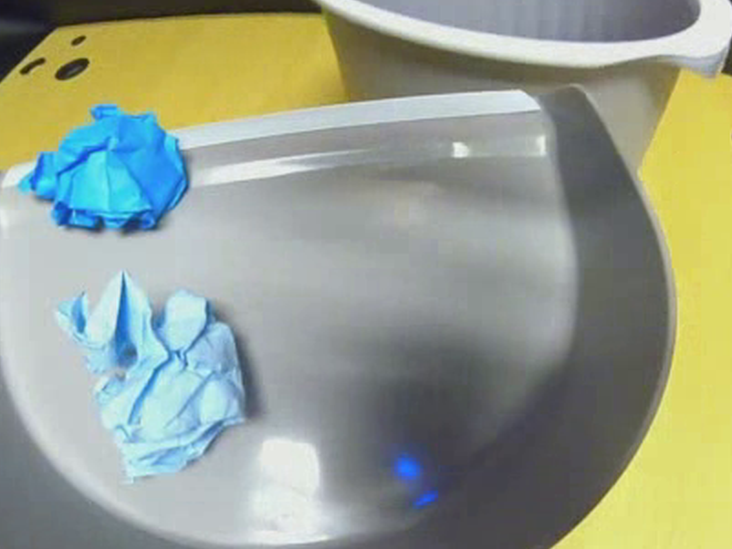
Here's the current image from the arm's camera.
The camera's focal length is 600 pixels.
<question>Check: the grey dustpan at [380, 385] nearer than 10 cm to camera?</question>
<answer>no</answer>
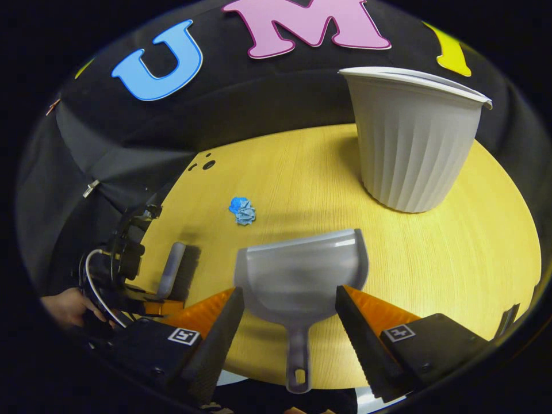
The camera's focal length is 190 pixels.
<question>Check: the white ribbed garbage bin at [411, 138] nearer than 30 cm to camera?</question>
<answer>yes</answer>
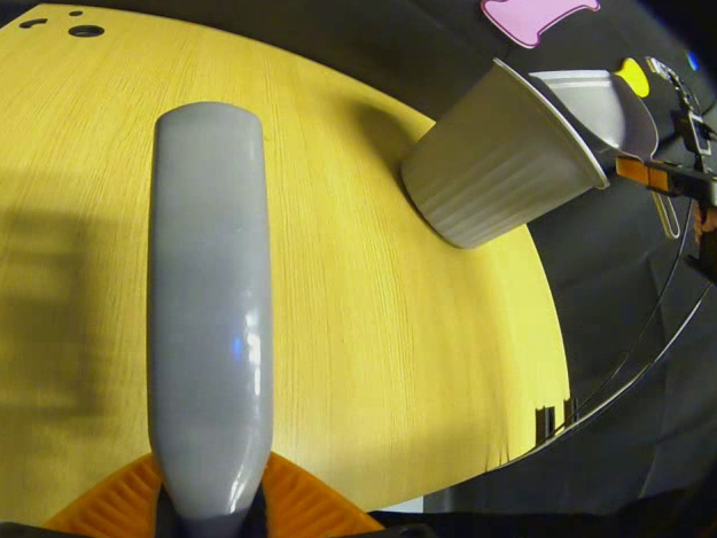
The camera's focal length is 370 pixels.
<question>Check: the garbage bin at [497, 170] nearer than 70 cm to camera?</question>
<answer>yes</answer>
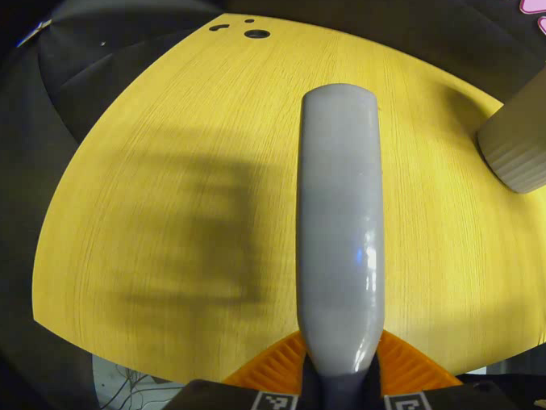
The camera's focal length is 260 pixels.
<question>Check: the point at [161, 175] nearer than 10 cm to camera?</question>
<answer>no</answer>
